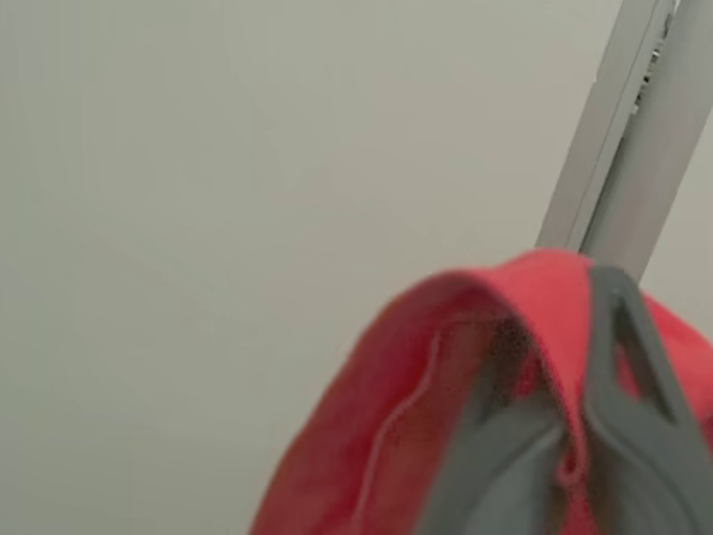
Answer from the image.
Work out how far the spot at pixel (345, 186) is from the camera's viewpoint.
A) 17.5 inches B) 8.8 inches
A) 17.5 inches
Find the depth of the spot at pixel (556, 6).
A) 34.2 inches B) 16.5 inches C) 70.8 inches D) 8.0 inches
B) 16.5 inches
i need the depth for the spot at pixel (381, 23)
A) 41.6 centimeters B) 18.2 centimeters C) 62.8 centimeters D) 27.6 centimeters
A) 41.6 centimeters
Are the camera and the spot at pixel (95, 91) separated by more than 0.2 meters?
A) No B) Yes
B) Yes
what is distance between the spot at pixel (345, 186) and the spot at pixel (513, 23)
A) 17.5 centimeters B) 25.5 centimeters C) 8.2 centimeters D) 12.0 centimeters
D) 12.0 centimeters
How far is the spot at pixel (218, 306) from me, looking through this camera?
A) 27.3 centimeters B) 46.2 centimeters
B) 46.2 centimeters
